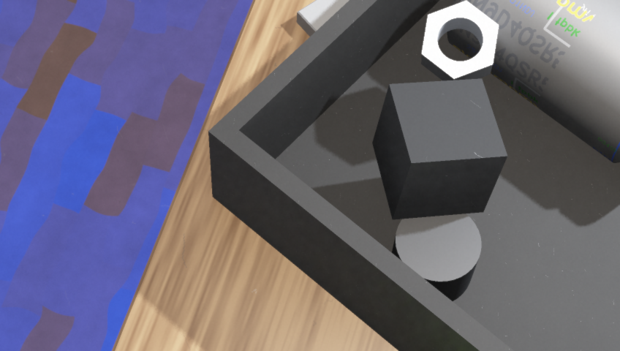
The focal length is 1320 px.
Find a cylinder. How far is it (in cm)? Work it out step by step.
Pixel: (440, 250)
Opposite edges: (410, 218), (474, 269)
Size in the image = √((474 − 410)² + (269 − 218)²) = 82 px
Physical size ≈ 4.3 cm
Depth = focal length × physical size / size in the image = 1320 × 4.3 / 82 = 69.2 cm
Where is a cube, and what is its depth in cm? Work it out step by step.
Pixel: (438, 148)
Opposite edges: (434, 81), (445, 215)
Size in the image = √((445 − 434)² + (215 − 81)²) = 134 px
Physical size ≈ 7.2 cm
Depth = focal length × physical size / size in the image = 1320 × 7.2 / 134 = 70.9 cm
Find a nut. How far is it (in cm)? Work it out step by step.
Pixel: (466, 22)
Opposite edges: (425, 36), (495, 47)
Size in the image = √((495 − 425)² + (47 − 36)²) = 71 px
Physical size ≈ 3.8 cm
Depth = focal length × physical size / size in the image = 1320 × 3.8 / 71 = 70.6 cm
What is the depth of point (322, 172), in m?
0.75
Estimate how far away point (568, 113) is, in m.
0.73
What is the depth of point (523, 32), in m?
0.72
